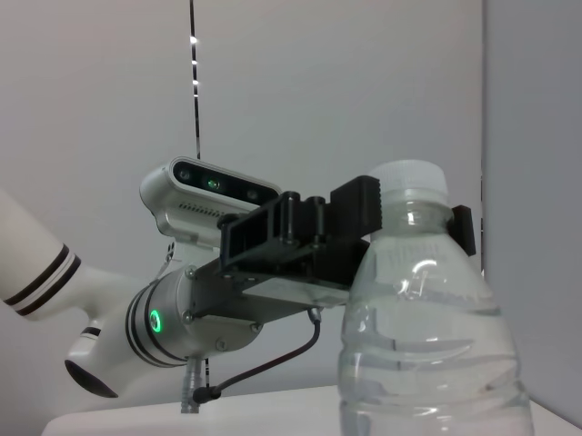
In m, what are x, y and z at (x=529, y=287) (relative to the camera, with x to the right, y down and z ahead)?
(0.300, 0.088, 0.718)

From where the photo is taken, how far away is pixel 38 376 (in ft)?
2.30

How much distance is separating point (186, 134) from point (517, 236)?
0.46 m

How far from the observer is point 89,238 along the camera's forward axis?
0.72 m

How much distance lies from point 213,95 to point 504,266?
0.47m

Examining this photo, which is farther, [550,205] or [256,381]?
[256,381]

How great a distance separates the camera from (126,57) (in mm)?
715

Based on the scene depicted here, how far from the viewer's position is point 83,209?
71.8cm

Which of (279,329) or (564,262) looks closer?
(564,262)

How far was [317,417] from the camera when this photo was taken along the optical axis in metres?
0.68

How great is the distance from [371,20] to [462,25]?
134mm

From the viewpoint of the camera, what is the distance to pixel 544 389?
698 mm

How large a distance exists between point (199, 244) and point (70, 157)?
1.432 ft

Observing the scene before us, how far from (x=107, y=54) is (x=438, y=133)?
465 mm

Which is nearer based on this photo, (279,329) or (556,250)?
(556,250)

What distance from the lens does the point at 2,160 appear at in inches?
27.17

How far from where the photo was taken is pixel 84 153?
28.09 inches

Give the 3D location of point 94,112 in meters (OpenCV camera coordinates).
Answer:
(-0.261, -0.138, 0.713)

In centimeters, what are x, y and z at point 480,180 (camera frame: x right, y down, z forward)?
(27.1, -5.8, 81.8)

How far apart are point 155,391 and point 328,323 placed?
25.8 cm

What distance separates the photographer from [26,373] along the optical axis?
0.70 m
